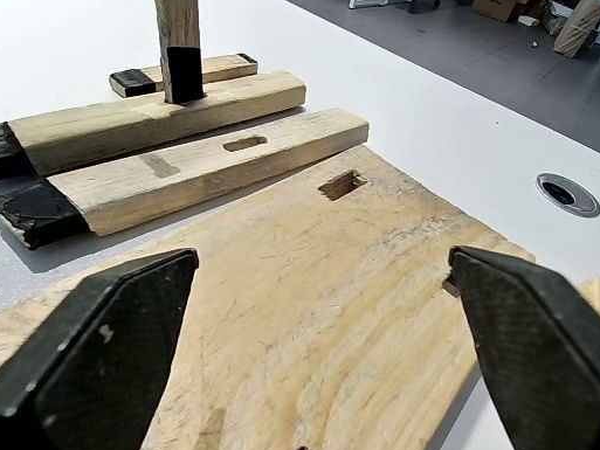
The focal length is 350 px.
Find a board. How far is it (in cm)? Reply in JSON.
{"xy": [123, 193], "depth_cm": 17.7}
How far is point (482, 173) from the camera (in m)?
0.315
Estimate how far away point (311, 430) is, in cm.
11.7
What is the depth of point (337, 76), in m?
0.389
